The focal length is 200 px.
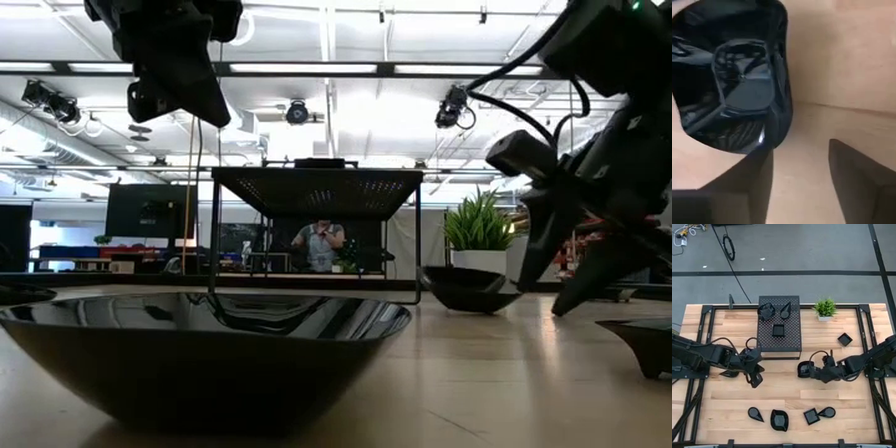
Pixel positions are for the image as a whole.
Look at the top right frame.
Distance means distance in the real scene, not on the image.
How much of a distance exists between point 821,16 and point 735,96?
6.0 centimetres

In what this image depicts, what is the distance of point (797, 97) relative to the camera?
0.392 ft

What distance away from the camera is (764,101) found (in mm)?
99

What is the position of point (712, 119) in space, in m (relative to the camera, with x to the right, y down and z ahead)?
(-0.040, 0.004, 0.112)

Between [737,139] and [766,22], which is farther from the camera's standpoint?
[737,139]

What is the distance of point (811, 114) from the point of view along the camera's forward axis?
11.7 cm

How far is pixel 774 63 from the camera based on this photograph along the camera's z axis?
0.092 m

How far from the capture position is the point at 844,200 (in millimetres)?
86

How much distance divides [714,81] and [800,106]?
0.162 feet

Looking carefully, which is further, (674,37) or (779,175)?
(779,175)

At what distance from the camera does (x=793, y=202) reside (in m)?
0.135

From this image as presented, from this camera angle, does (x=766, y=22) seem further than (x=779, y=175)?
No

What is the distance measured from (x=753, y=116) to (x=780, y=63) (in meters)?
0.030

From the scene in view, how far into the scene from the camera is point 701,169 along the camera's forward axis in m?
0.184

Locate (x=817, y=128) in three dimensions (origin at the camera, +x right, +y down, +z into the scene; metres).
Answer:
(0.019, 0.009, 0.116)

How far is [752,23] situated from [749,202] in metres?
0.073

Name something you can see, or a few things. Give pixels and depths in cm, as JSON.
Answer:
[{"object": "rounded black mini plate", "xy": [730, 81], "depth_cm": 10.3}]

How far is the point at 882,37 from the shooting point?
9.1cm
